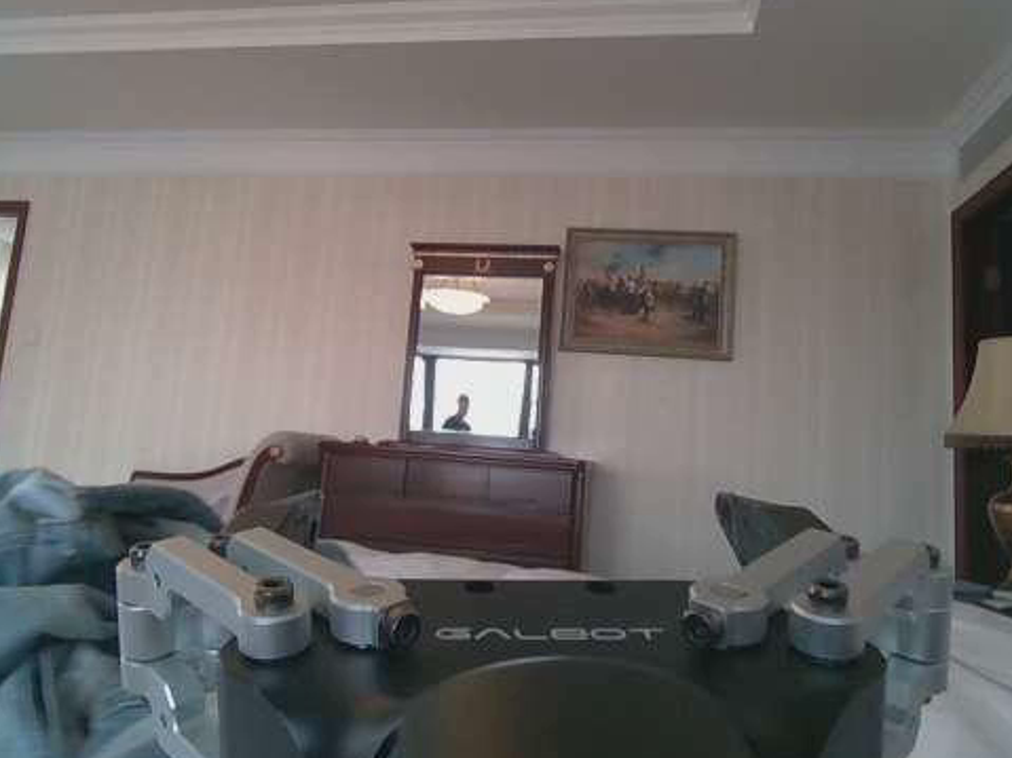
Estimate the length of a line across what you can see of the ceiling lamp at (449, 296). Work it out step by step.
Physical span ≈ 28.6 cm
Edge pixels: (428, 289), (482, 307)
Apparent span = √((482 − 428)² + (307 − 289)²) = 57 px
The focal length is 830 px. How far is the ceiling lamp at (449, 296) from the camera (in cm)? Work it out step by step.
Distance from the camera = focal length × physical span ÷ apparent span = 830 × 28.6 ÷ 57 = 416.5 cm
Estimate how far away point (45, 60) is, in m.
3.690
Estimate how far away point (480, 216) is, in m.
4.168
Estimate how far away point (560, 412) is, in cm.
393.2
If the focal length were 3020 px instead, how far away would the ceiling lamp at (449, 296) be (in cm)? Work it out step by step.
Distance from the camera = focal length × physical span ÷ apparent span = 3020 × 28.6 ÷ 57 = 1515.3 cm
